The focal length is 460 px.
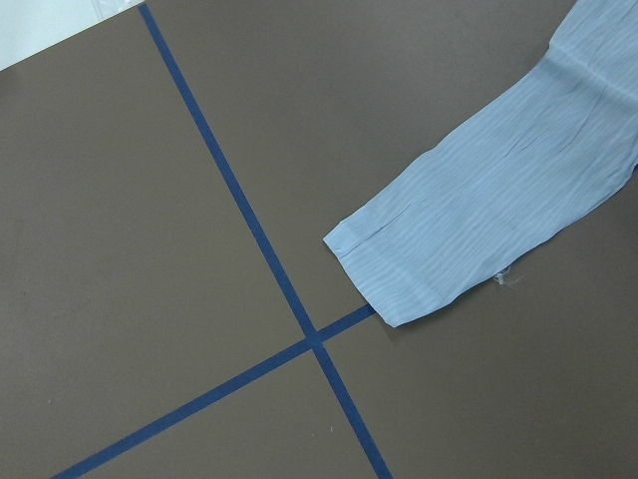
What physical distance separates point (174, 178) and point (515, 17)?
37.1 centimetres

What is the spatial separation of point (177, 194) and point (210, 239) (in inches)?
2.20

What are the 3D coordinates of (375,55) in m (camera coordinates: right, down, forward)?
(0.055, -0.185, 0.459)

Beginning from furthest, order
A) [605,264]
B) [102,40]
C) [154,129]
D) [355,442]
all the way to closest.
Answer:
[102,40] → [154,129] → [605,264] → [355,442]

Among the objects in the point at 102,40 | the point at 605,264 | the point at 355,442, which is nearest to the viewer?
the point at 355,442

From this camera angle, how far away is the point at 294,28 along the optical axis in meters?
0.47

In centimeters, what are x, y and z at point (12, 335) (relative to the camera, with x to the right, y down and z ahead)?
(-26.9, 8.2, 40.4)

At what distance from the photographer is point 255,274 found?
406 mm

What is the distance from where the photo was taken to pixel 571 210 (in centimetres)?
40.3

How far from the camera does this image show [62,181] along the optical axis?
1.453 ft

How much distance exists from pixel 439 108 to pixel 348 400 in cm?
27.8

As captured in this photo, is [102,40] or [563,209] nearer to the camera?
[563,209]

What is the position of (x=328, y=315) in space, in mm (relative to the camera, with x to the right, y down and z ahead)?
(8, 62, 393)

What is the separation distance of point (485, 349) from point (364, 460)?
0.13 metres

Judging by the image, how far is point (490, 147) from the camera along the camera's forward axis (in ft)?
1.39

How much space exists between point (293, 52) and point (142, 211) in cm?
21.6

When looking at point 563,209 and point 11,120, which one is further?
point 11,120

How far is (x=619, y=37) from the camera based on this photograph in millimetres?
448

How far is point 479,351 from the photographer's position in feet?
1.24

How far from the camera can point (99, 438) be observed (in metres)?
0.38

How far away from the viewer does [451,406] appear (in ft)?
1.20

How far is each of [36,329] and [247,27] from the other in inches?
13.88
